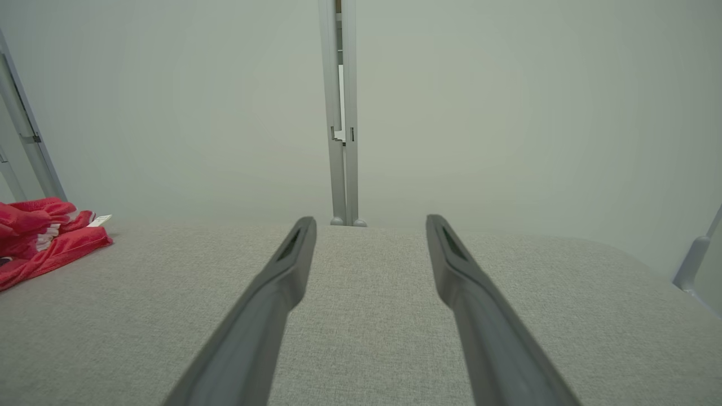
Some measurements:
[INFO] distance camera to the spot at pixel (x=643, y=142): 62.7 cm
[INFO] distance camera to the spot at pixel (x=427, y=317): 29.2 cm
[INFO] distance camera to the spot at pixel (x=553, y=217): 72.7 cm
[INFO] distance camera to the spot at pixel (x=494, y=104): 64.4 cm
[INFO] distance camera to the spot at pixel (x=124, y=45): 71.4 cm
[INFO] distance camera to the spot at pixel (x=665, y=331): 27.5 cm
